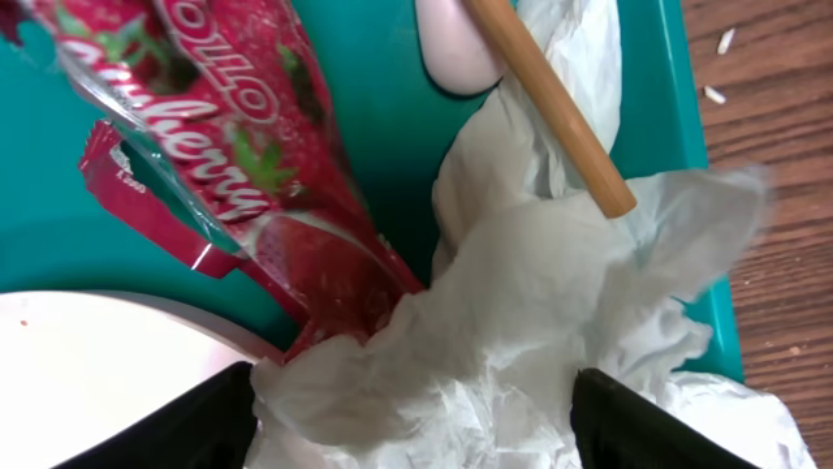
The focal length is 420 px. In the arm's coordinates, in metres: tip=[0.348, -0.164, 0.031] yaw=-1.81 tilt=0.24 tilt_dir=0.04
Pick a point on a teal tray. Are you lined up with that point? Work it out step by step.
Teal tray: pixel (70, 249)
Going straight down, the gripper lands at: (413, 385)
Gap right in the picture ≈ -0.110 m
Gap up in the picture ≈ 0.020 m
Picture right, in the arm's axes = (cos(yaw), sin(yaw)) = (cos(-1.81), sin(-1.81)) = (-0.237, -0.972)
Picture up, in the arm's axes = (-sin(yaw), cos(yaw)) = (0.972, -0.237)
Move = gap right · picture right + gap up · picture up = -0.110 · (-0.237, -0.972) + 0.020 · (0.972, -0.237) = (0.046, 0.102) m
New position = tip + move = (0.348, -0.164) + (0.046, 0.102) = (0.394, -0.062) m
Length of the move = √(0.046² + 0.102²) = 0.112 m
Lined up (within 0.02 m)? 0.112 ≥ 0.02, so no
